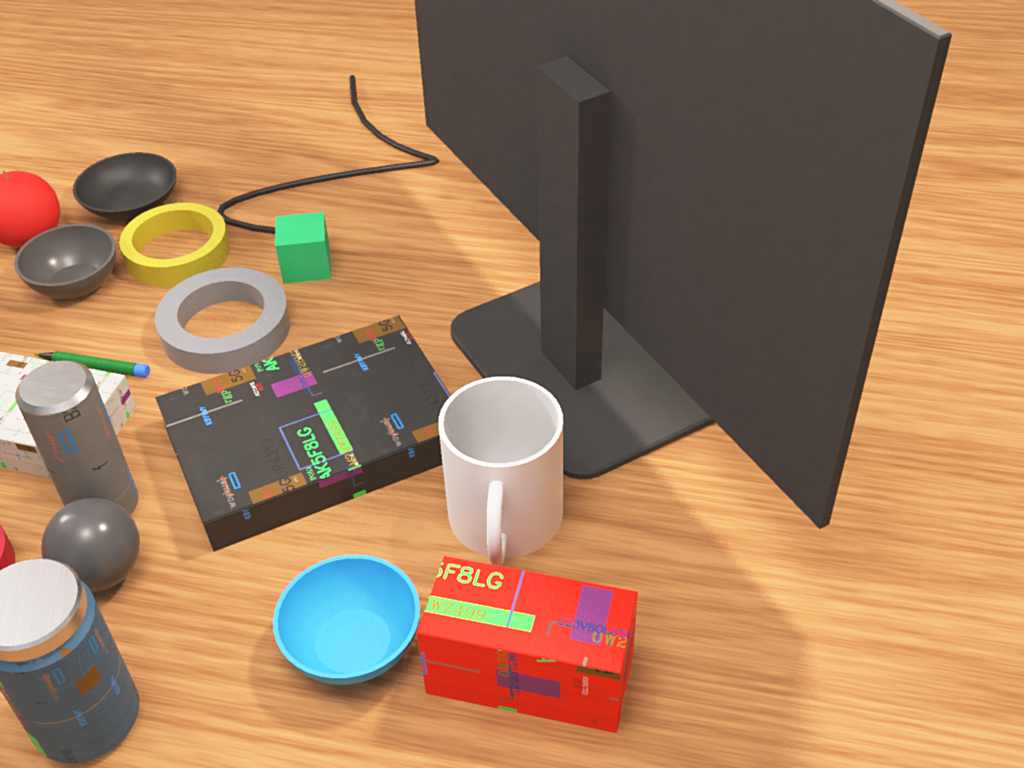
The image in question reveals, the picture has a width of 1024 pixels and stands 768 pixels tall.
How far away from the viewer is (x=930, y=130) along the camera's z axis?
1250mm

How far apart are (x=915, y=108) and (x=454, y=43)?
52.4 centimetres

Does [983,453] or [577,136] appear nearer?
[577,136]

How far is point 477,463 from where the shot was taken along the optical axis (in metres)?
0.80

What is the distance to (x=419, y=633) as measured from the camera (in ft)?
2.44

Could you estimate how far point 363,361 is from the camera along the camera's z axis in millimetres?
976

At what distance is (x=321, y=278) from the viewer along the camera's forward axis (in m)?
1.10

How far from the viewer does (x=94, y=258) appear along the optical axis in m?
1.12

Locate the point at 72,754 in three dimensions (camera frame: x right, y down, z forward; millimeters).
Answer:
(-277, 234, 753)

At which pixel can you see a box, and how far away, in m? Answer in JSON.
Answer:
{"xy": [528, 643], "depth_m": 0.735}

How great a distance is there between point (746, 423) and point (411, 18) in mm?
851

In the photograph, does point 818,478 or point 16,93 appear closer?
point 818,478

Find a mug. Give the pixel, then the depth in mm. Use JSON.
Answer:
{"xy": [503, 489], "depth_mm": 811}

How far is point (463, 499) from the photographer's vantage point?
84.1cm

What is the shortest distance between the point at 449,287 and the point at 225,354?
0.699 feet

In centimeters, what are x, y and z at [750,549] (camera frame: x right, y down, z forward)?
(17.4, 12.1, 87.1)

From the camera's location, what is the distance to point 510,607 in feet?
2.47

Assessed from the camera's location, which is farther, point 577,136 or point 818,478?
point 577,136

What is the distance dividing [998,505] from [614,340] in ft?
1.08
